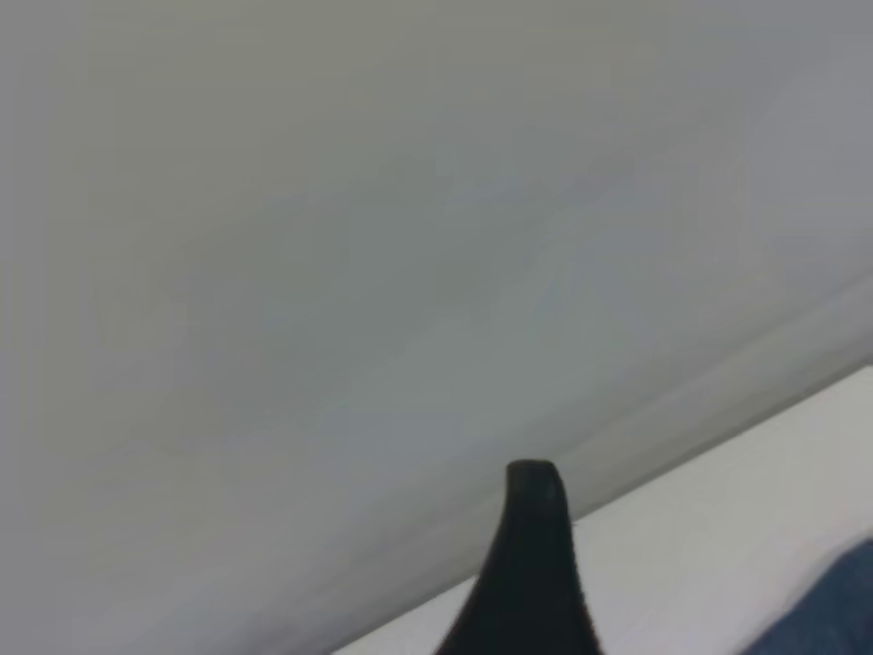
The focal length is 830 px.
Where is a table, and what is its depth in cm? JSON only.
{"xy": [709, 545], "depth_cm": 77.0}
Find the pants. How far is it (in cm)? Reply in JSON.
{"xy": [846, 613], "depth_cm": 67.5}
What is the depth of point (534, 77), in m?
0.586
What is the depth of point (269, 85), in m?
0.524
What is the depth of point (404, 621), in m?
0.821
